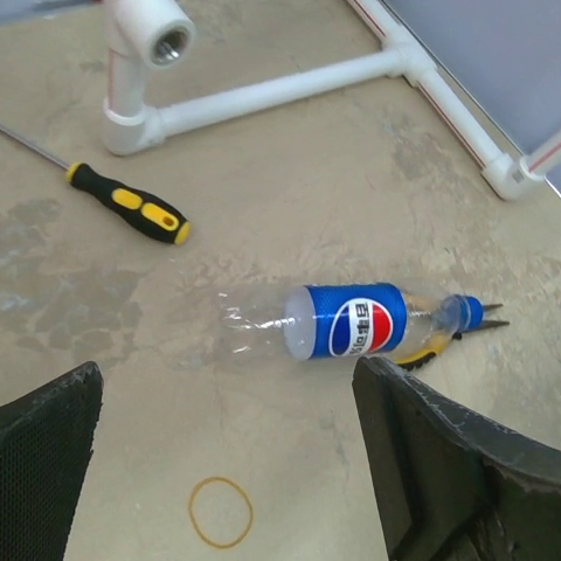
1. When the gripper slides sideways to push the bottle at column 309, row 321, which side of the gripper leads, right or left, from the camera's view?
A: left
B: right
B: right
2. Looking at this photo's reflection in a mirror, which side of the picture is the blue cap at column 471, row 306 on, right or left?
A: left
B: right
A: left
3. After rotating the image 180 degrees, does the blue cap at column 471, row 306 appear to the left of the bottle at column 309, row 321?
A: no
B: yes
B: yes
